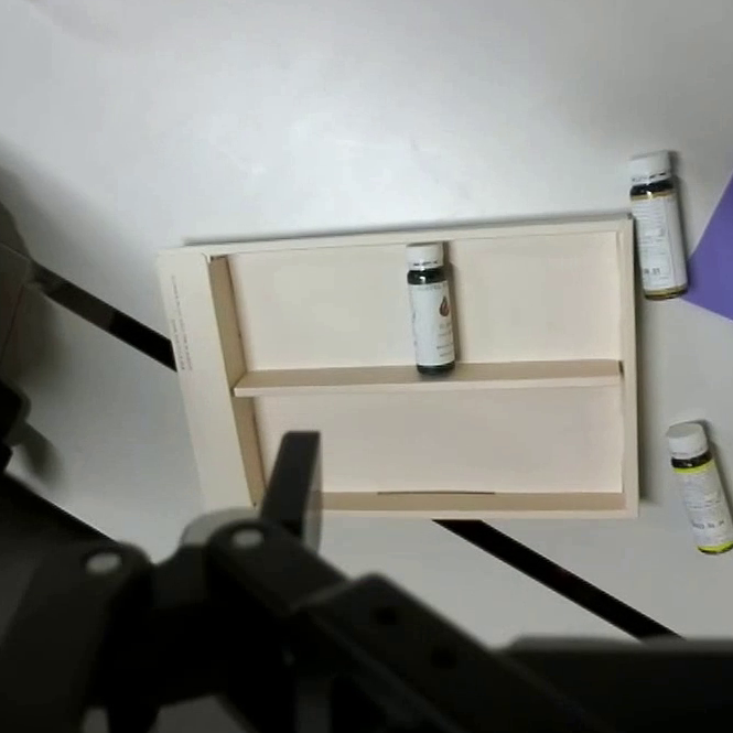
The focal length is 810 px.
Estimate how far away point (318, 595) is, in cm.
9.7
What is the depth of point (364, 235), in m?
0.488
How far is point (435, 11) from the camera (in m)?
0.449
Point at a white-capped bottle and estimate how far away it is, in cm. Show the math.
Position in the image: (692, 461)
Endpoints: (681, 423), (720, 552)
Size in pixels = √((720 − 681)² + (552 − 423)²) = 135 px
Physical size ≈ 8.1 cm
Distance = focal length × physical size / size in pixels = 810 × 8.1 / 135 = 48.6 cm
